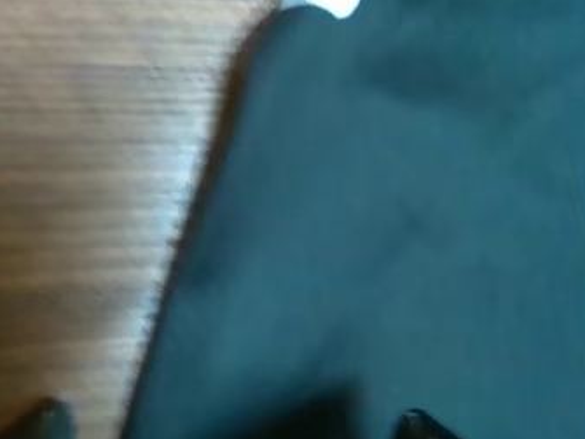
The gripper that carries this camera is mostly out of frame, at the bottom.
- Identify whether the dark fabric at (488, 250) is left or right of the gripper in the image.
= right
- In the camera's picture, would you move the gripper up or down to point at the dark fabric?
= up
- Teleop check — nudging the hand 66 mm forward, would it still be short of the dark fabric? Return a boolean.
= false
